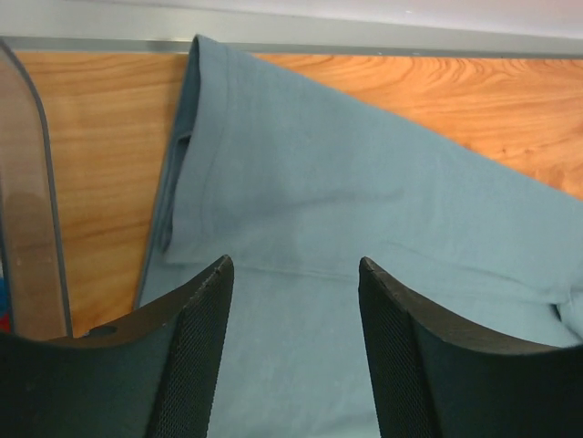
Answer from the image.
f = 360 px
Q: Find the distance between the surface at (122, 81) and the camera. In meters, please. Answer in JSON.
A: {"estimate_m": 0.191}
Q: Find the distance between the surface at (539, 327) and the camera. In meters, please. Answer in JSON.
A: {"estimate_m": 0.370}
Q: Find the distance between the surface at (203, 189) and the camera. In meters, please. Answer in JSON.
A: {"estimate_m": 0.209}
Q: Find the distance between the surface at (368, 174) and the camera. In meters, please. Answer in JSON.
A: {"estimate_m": 0.271}
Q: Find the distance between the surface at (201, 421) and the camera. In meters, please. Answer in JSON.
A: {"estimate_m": 0.101}
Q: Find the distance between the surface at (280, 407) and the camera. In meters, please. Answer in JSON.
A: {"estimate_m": 0.224}
